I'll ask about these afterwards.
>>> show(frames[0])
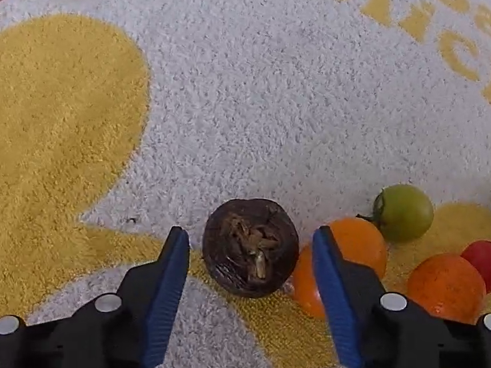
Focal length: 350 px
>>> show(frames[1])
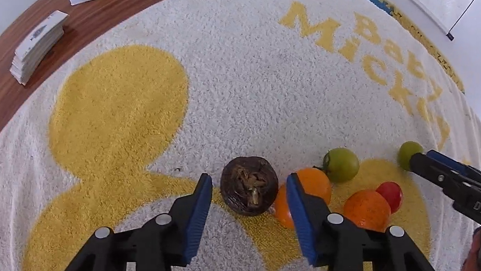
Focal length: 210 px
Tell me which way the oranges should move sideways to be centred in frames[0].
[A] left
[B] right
A
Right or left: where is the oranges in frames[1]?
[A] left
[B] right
B
